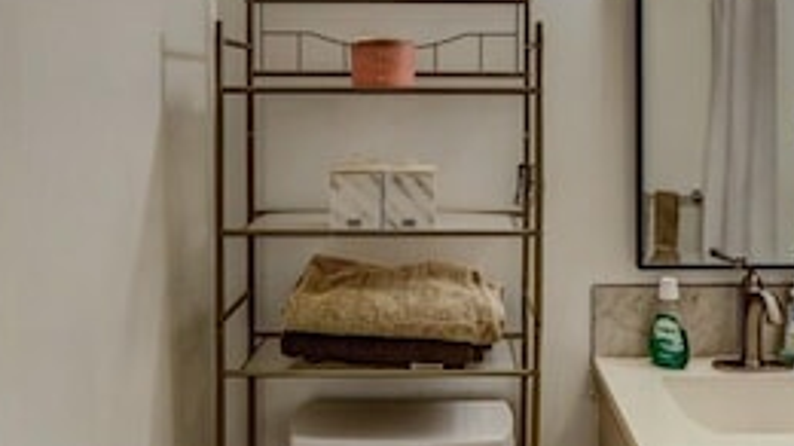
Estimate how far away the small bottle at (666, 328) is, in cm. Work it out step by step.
Opposite edges: (669, 275), (668, 369)
Physical size ~ 19.7 cm
Apparent size = sqrt((669 - 668)**2 + (369 - 275)**2) = 94 px
Focal length ~ 920 px
Depth = focal length * physical size / apparent size = 920 * 19.7 / 94 = 192.8 cm
